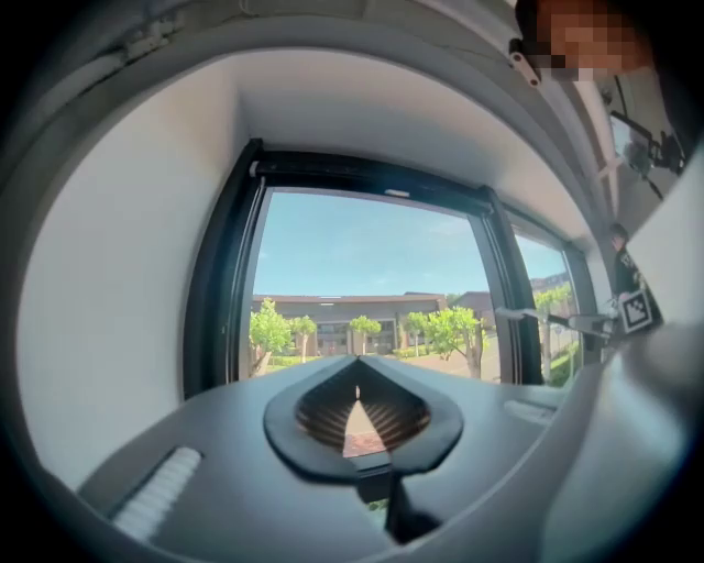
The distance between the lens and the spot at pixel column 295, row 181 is 38cm.
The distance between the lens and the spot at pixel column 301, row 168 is 37cm.
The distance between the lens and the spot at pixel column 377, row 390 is 8cm.
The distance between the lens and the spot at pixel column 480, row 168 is 45cm.
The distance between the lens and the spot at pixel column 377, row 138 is 39cm.
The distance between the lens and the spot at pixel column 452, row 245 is 57cm.
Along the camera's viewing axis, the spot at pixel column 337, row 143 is 41cm out.
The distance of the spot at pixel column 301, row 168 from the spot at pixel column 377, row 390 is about 47cm.
